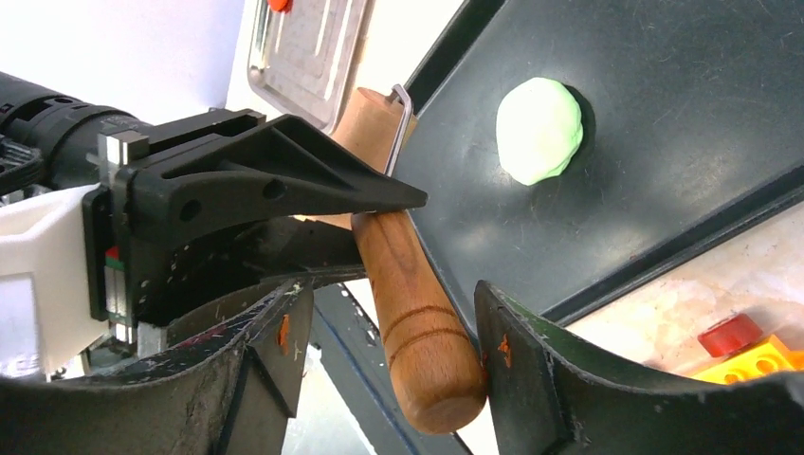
**Question:** Looking from the bottom of the picture upward, is the rolling pin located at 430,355 seen later than the dough? Format: JSON
**Answer:** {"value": "no"}

**Question:** Turn the image a quarter turn counterclockwise. Which of the rolling pin or the dough would then be further right? Format: JSON
**Answer:** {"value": "the rolling pin"}

**Question:** Which image half, right or left, should the arm drop a lid in so it shares a side with the dough? Format: JSON
**Answer:** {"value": "right"}

**Question:** Is the dough neither right of the centre nor in the exact middle of the photo? Format: JSON
**Answer:** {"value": "no"}

**Question:** Moving sideways, through which edge could the black tray located at 682,70 leave the frame only after the longer trip: left or right? Format: JSON
**Answer:** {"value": "left"}

